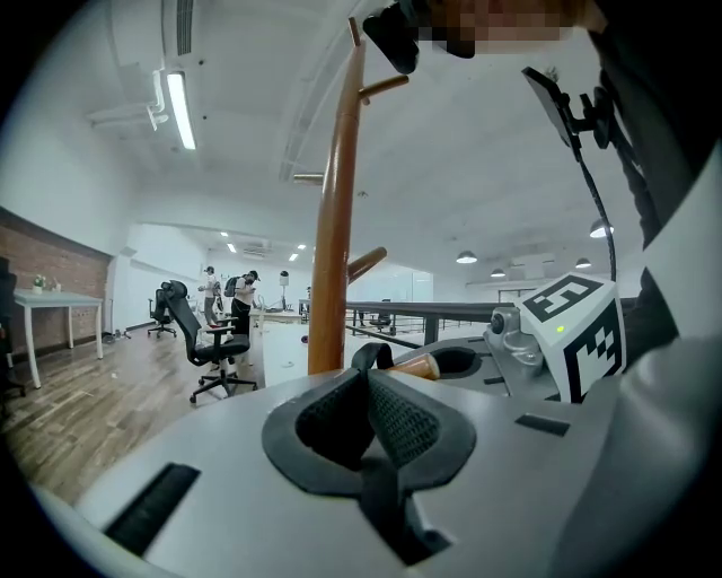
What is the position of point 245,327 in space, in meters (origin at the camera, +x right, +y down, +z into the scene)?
(-2.075, 0.762, 2.664)

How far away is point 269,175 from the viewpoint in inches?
109.83

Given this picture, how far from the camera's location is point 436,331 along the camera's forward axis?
823mm

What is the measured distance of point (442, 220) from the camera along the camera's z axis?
427.8cm

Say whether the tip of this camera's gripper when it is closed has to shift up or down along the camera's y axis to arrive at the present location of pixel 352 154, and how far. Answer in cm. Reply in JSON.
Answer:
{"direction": "up", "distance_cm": 21.4}

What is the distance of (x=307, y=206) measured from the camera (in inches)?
131.85

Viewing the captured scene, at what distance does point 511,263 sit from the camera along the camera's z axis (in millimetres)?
4656

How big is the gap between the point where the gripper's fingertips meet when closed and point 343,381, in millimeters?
29

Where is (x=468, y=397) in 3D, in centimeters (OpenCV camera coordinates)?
(4.8, 5.0, 6.1)

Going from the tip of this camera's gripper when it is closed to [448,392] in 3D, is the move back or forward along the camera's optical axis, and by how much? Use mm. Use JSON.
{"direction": "back", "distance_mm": 41}

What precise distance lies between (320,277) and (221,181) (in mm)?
3932

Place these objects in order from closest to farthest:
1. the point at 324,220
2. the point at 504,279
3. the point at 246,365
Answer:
the point at 324,220 < the point at 246,365 < the point at 504,279

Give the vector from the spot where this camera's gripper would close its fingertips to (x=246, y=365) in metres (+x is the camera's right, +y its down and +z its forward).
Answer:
(-1.669, 1.101, 1.954)

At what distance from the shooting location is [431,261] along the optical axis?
16.620 ft

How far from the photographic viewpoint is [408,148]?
2.330m

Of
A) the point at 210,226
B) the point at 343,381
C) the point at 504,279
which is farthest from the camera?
the point at 504,279

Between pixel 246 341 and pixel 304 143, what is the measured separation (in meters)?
2.874

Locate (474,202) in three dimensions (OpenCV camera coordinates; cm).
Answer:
(265.3, -195.2, 337.2)

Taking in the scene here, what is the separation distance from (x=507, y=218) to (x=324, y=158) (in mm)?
4658

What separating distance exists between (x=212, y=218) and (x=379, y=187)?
3.323m

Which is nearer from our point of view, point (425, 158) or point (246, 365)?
point (246, 365)

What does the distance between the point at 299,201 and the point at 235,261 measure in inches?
144.10

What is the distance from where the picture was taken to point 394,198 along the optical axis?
3643mm

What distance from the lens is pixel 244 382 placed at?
4.863ft

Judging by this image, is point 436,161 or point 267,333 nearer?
point 267,333

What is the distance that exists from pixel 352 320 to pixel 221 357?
2895 mm

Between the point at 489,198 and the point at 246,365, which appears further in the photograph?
the point at 489,198
